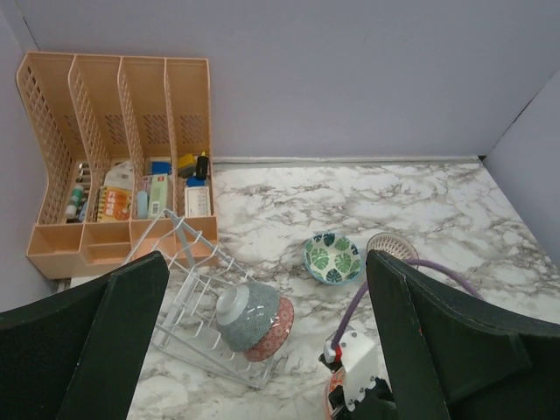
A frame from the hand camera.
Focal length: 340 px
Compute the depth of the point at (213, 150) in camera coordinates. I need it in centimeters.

About 87.9 cm.

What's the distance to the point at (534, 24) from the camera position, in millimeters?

About 749 mm.

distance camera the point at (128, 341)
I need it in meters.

About 0.112 m.

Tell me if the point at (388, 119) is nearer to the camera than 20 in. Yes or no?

No.

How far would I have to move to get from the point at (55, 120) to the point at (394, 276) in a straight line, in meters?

About 0.821 m.

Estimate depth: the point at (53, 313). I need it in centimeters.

About 8.1 cm.

